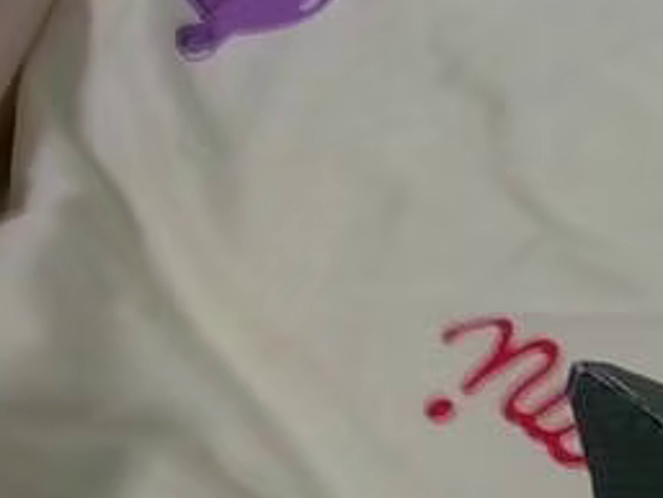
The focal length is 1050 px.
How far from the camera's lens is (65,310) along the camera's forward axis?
0.999 ft

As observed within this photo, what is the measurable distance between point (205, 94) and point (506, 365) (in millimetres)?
183

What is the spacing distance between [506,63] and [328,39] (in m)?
0.079

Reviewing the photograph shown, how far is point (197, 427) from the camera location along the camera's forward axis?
0.274 metres

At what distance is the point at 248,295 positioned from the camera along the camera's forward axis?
0.311m

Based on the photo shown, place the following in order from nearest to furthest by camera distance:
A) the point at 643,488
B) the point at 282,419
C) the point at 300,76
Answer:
the point at 643,488
the point at 282,419
the point at 300,76

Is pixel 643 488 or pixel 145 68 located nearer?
pixel 643 488

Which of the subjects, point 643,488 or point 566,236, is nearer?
point 643,488

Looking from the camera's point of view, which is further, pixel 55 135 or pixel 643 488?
pixel 55 135

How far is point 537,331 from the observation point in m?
0.263

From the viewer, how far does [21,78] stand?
372 millimetres

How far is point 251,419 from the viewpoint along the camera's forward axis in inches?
10.88

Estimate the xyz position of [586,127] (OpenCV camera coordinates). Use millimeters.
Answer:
(69, -33, 302)

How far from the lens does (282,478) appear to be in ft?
0.852

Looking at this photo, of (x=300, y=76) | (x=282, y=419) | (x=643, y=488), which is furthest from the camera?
(x=300, y=76)

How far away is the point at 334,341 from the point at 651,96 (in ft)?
0.355

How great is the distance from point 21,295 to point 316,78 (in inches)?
5.25

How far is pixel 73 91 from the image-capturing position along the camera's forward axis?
1.257 feet

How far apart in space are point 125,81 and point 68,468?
0.189 m

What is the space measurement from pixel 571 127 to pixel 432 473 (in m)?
0.112

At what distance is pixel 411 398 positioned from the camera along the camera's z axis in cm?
26.6

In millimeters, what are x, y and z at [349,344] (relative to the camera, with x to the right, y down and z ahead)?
(4, 26, 285)

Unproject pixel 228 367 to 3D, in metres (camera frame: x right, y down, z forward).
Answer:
(-0.030, 0.033, 0.293)
